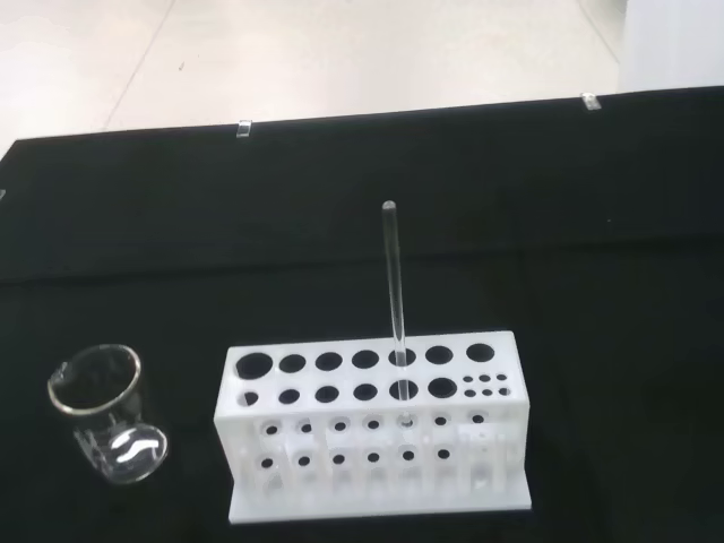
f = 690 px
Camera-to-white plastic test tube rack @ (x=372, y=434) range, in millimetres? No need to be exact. The white plastic test tube rack @ (x=372, y=434) sits about 524 mm away.
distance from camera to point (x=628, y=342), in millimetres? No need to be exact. It's 645 mm away.
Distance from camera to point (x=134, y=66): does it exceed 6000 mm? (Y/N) N.
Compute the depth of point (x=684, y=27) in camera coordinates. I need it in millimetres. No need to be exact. The camera is 1309 mm from point (x=684, y=27).
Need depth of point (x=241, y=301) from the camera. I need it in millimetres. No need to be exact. Maybe 728 mm.
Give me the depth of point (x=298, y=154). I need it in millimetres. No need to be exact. I'd estimate 949 mm.
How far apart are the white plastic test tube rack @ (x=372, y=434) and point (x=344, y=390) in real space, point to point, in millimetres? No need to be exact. Just about 44 mm.
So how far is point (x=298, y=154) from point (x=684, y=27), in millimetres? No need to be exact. Looks like 835 mm.
